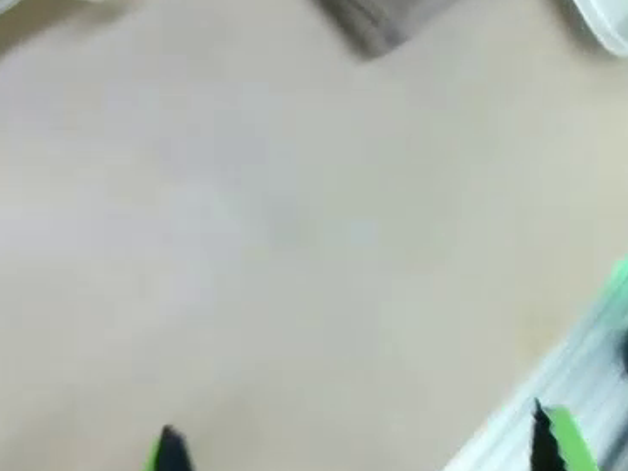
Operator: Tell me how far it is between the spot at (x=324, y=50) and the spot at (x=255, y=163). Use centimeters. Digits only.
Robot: 8.4
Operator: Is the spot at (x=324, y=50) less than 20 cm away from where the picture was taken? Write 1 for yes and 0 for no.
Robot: 0
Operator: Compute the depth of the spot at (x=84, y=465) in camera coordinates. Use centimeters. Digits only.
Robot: 28.2
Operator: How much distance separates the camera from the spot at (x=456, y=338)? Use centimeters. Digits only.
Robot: 39.2
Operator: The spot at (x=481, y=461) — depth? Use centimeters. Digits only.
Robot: 57.3
